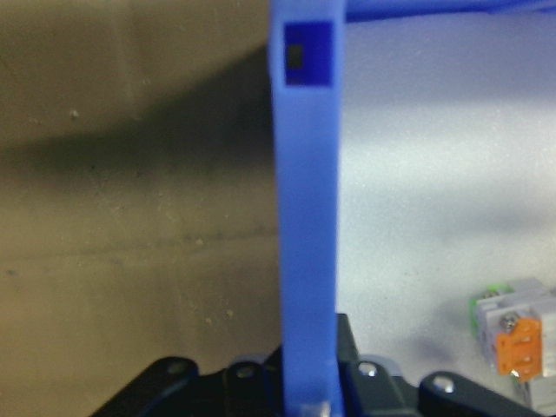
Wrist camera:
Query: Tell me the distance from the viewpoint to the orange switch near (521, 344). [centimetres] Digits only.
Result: 20.6
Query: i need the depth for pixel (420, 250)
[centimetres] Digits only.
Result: 22.9
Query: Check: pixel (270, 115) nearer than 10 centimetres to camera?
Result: no
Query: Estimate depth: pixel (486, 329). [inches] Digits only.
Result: 8.6
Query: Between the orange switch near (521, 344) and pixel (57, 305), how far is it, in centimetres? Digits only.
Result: 25.1
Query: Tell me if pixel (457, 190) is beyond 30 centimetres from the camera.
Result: no
